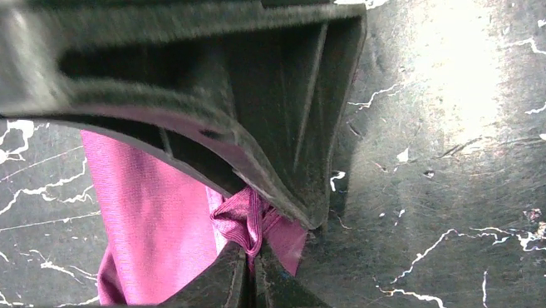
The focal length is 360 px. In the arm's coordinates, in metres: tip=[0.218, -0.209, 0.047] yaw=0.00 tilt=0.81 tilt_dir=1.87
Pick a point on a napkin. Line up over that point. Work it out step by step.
Napkin: pixel (151, 221)
Going straight down, the gripper lands at: (272, 227)
Offset right in the image ≈ -0.060 m
Offset up in the image ≈ 0.002 m
Image right, in the arm's axes = (cos(yaw), sin(yaw)) = (cos(0.00), sin(0.00)) = (1.000, 0.000)
Image up, in the arm's axes = (-sin(yaw), cos(yaw)) = (0.000, 1.000)
Move = offset right × image right + offset up × image up = -0.060 × (1.000, 0.000) + 0.002 × (0.000, 1.000) = (-0.060, 0.002) m
Goal = tip + move = (0.218, -0.209) + (-0.060, 0.002) = (0.158, -0.207) m
Length of the move = √((-0.060)² + 0.002²) = 0.060 m
Lined up to begin with (within 0.02 m)? 0.060 ≥ 0.02, so no
